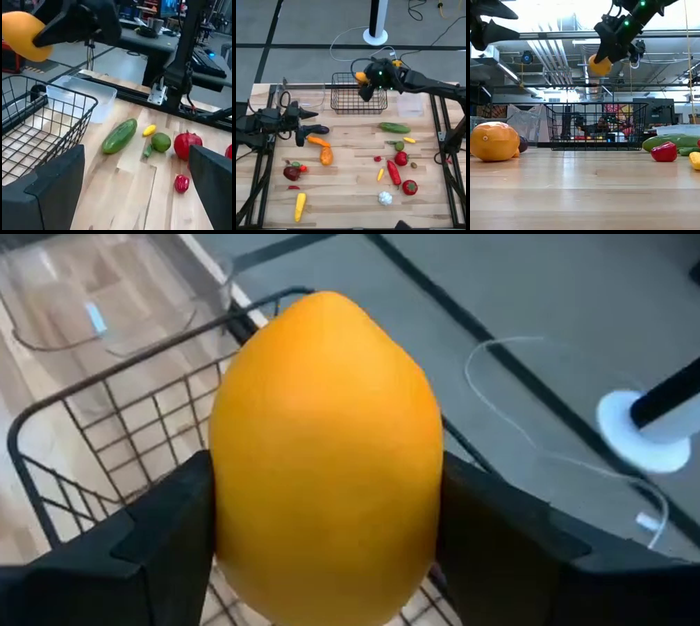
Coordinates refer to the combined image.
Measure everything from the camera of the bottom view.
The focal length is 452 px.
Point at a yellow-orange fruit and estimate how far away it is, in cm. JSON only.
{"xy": [325, 452], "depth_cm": 8.3}
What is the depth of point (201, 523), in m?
0.088
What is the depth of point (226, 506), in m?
0.090
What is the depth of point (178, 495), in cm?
8.1
